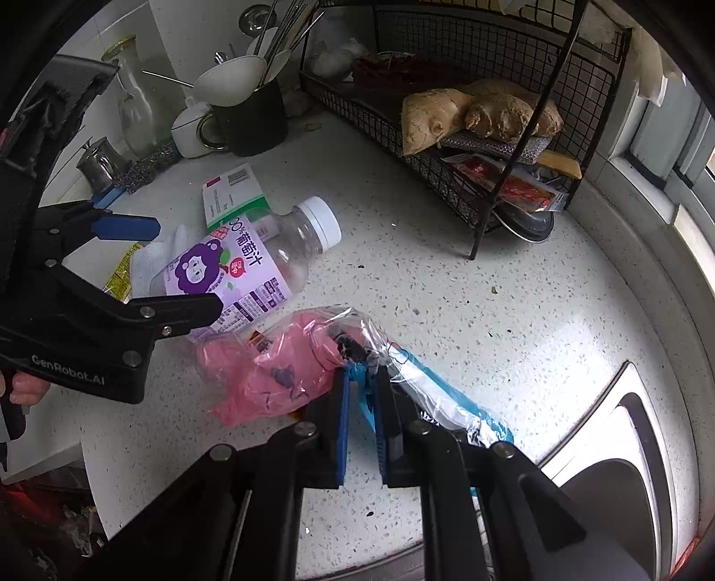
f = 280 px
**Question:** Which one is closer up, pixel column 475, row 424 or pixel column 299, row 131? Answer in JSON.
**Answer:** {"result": "pixel column 475, row 424"}

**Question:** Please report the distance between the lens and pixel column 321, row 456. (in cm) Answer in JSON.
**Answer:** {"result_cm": 6.6}

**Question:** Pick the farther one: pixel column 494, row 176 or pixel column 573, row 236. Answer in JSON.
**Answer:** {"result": "pixel column 573, row 236"}

